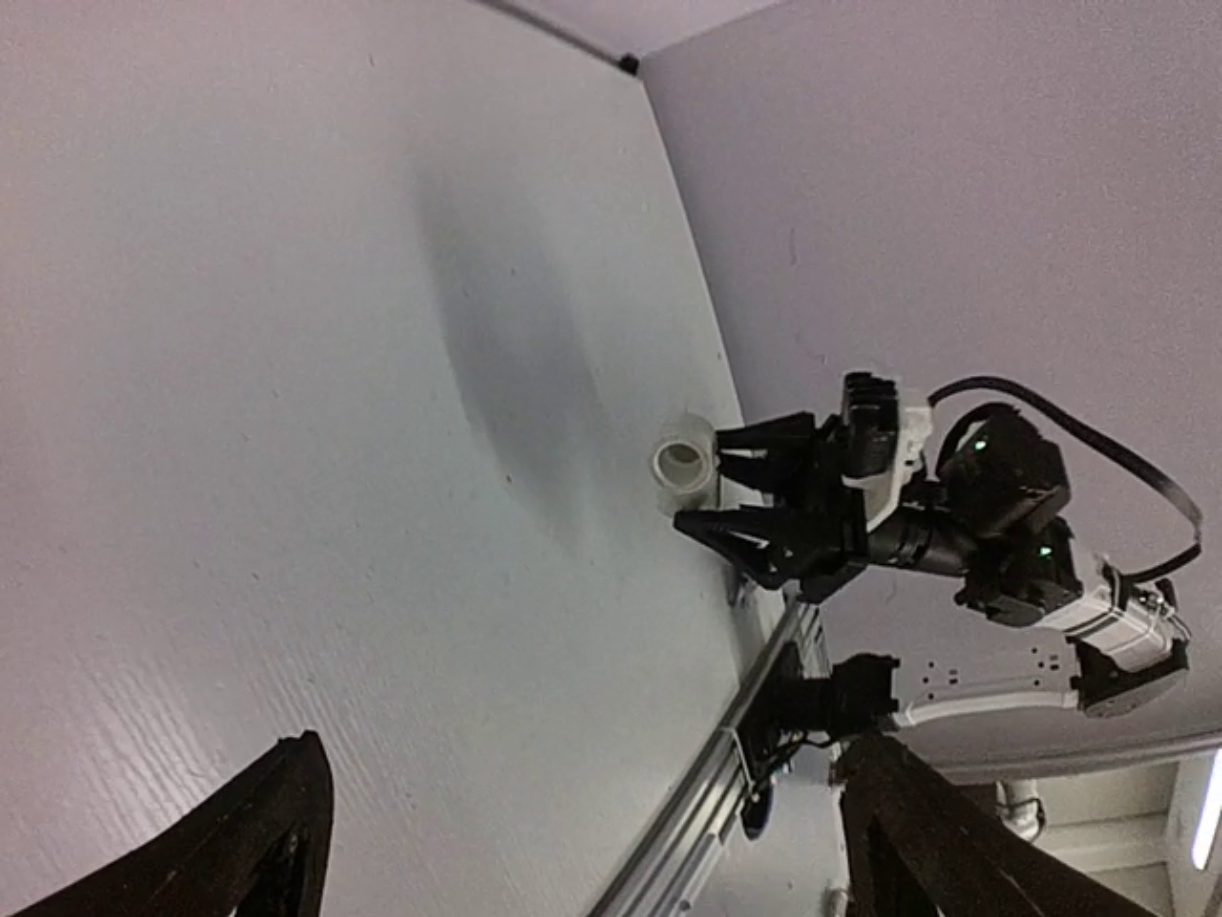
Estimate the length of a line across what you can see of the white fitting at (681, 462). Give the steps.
Real size: about 3.5 cm
Opposite edges: (652, 464), (715, 461)
Apparent size = sqrt((715 - 652)^2 + (464 - 461)^2) = 63 px
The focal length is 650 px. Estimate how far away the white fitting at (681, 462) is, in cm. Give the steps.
Depth = focal length * real size / apparent size = 650 * 3.5 / 63 = 36.1 cm
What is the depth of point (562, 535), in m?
0.444
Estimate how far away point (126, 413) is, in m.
0.216
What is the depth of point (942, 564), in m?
0.357
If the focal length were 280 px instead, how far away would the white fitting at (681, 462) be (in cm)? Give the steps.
Depth = focal length * real size / apparent size = 280 * 3.5 / 63 = 15.6 cm
